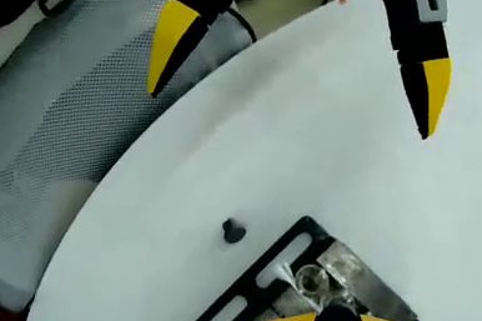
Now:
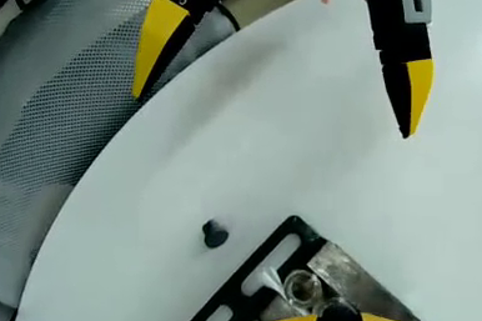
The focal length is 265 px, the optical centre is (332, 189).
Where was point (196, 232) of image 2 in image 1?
[215, 229]
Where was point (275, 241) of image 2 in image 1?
[288, 239]
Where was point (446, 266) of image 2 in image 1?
[449, 267]
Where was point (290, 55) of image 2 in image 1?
[306, 63]
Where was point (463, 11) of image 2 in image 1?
[476, 18]
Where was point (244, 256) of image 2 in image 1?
[259, 252]
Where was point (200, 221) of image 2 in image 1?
[219, 219]
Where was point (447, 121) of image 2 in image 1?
[456, 128]
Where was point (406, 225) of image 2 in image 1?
[412, 227]
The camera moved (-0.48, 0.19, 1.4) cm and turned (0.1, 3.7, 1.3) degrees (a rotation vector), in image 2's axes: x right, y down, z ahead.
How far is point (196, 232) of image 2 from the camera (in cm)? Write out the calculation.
Match in image 1: (215, 229)
Lens distortion: too large to triangulate
Depth ≈ 17.4 cm
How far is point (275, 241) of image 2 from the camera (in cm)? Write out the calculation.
Match in image 1: (288, 239)
Lens distortion: small
Without the rotation = (288, 239) rotated by (-0.1, -3.7, -1.3) degrees = (271, 241)
Disparity in x = 271 - 275 = -4 px, too small to triangulate
Depth ≈ 17.9 cm
